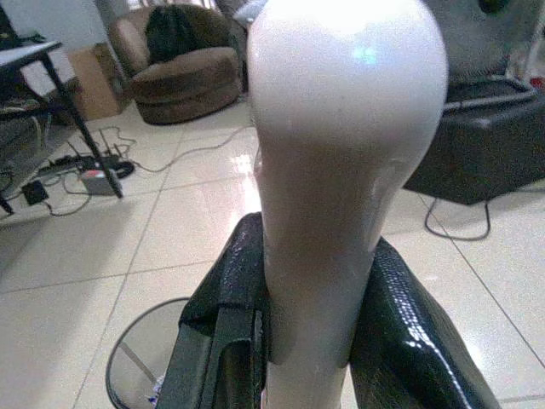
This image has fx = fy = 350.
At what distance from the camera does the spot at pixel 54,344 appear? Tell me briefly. Roughly 0.937 meters.
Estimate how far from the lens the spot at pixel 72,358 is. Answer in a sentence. I'd say 0.895 meters.
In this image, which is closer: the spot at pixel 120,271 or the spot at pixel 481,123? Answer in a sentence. The spot at pixel 481,123 is in front.
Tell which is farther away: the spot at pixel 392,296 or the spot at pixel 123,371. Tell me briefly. the spot at pixel 123,371
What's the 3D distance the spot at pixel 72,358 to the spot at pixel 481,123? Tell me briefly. Looks like 1.266 meters.
